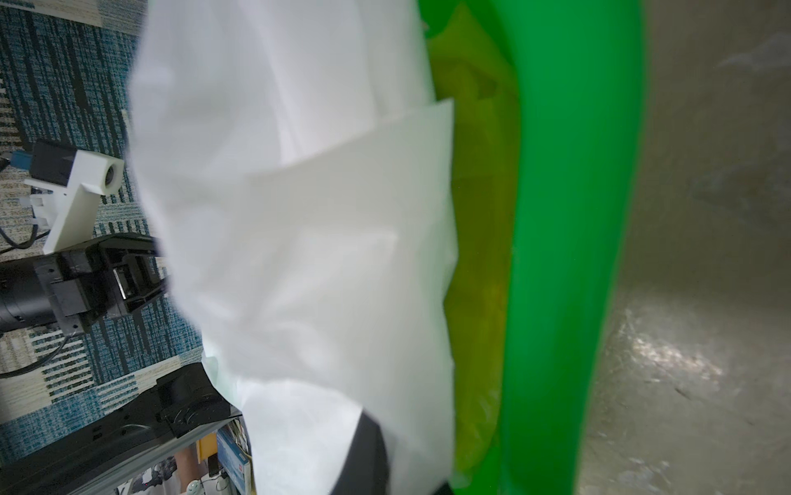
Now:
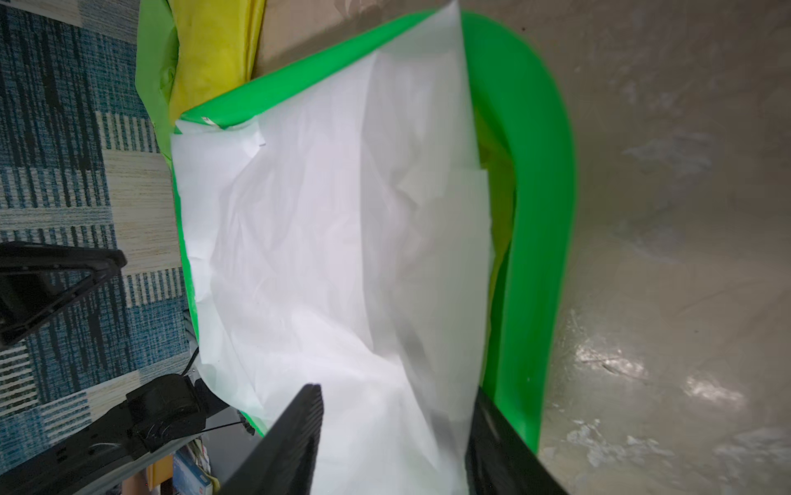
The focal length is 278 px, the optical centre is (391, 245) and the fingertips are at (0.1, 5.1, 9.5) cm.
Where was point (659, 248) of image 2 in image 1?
[780, 216]
